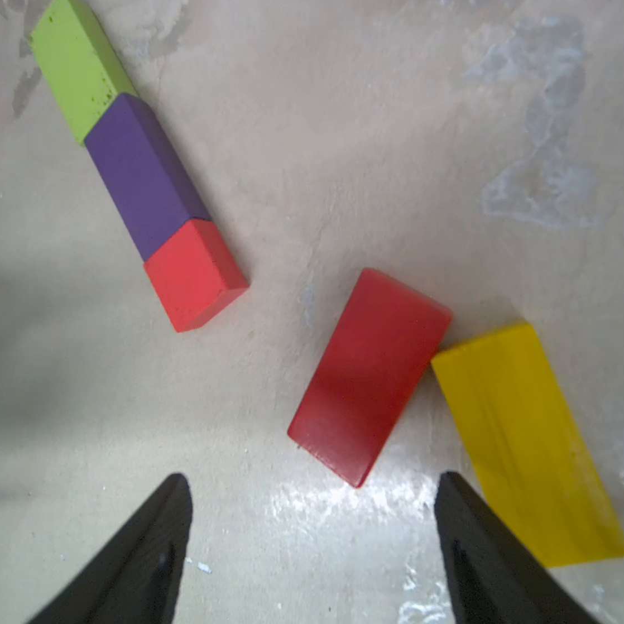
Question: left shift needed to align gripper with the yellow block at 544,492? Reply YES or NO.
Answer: NO.

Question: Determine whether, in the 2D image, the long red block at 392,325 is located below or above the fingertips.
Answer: Above.

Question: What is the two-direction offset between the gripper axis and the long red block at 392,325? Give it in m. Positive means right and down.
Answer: [0.024, -0.026]

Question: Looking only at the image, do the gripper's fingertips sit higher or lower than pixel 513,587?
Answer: Higher.

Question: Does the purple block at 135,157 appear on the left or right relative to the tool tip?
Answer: left

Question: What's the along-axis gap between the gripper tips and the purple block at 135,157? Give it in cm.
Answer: 9.5

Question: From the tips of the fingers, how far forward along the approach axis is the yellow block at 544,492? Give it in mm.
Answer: 6

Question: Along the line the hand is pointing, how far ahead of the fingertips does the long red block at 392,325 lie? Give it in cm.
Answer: 3.7

